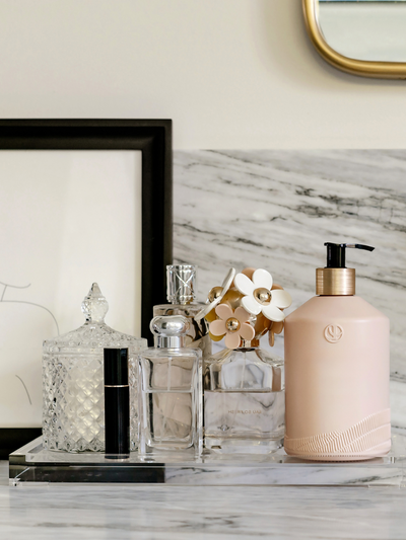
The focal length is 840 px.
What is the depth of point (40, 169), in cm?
82.5
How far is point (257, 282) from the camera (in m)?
0.731
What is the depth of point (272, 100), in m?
0.826
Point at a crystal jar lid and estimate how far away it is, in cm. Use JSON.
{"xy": [93, 331], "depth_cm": 75.8}
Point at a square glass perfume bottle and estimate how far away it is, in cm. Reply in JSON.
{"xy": [170, 390], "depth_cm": 71.1}
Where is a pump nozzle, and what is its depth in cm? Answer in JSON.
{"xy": [337, 272], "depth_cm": 70.5}
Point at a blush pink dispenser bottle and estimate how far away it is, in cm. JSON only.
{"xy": [337, 371], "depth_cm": 68.4}
